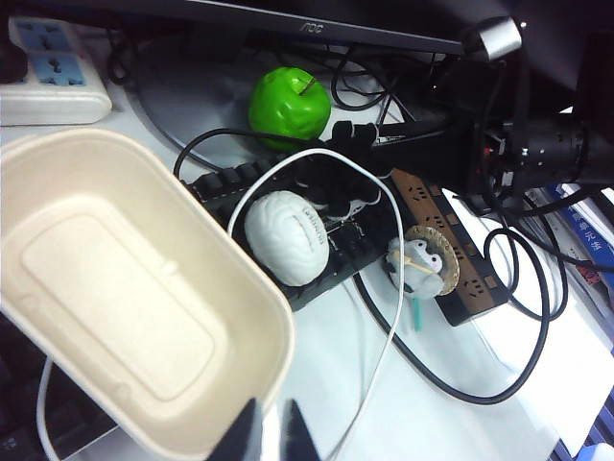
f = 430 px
distance from camera to the surface at (x=450, y=66):
62.6 centimeters
camera-to-surface at (x=487, y=262) distance:
49.4 centimeters
straight-line distance the surface at (x=61, y=211) to the surface at (x=596, y=105):
37.5 centimeters
viewer distance to the surface at (x=596, y=105):
32.6 centimeters
depth at the surface at (x=61, y=211):
26.0 centimeters
depth reading for the surface at (x=455, y=59):
61.7 centimeters
depth to the surface at (x=306, y=194):
38.7 centimeters
